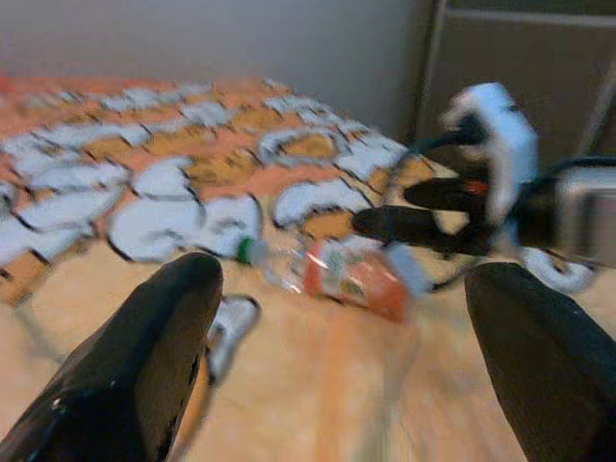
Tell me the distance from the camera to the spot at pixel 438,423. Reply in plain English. The camera is 26.8 centimeters from the spot at pixel 438,423.
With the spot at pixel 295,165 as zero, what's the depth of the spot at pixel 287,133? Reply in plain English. 13.4 centimeters more distance.
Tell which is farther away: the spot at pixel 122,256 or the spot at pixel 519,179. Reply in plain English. The spot at pixel 122,256, I'd say.
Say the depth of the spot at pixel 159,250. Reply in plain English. 42.6 centimeters.
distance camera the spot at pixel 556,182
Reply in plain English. 23.0 centimeters or so.
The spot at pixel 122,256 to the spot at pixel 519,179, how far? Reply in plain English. Around 37.9 centimeters.
